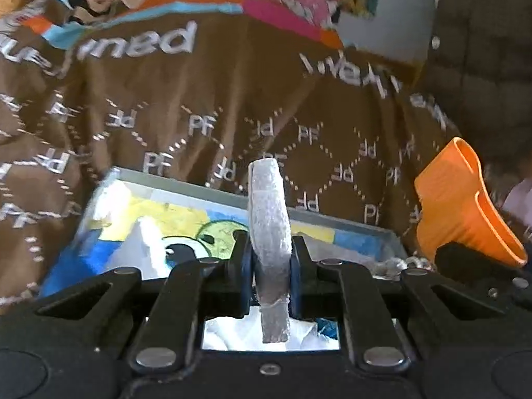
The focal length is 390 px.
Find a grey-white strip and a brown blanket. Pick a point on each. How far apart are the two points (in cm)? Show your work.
Grey-white strip: at (269, 210), depth: about 12.7 cm
Brown blanket: at (8, 168), depth: about 30.6 cm
Offset in the image plane: about 24.9 cm
Depth offset = 30.6 - 12.7 = 17.9 cm
Total distance = sqrt(offset in the image plane^2 + depth offset^2) = sqrt(24.9^2 + 17.9^2) = 30.7 cm
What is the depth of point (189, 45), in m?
0.55
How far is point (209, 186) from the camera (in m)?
0.44
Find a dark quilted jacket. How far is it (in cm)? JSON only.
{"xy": [520, 12], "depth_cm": 65.3}
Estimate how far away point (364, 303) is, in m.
0.08
